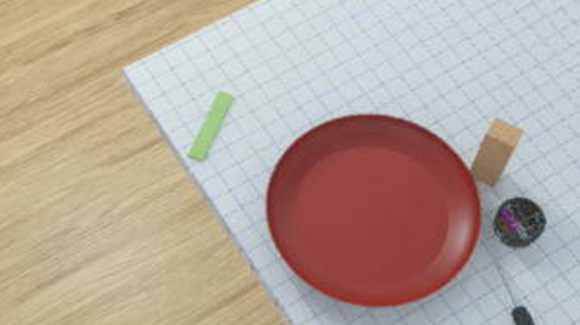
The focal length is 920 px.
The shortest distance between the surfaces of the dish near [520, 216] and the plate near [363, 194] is 18 mm.
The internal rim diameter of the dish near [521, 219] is 53 mm.
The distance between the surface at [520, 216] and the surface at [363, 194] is 189 mm.
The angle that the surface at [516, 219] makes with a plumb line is 90 deg.
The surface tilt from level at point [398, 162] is 1 deg.
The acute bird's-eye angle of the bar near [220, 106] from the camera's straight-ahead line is 18 deg.
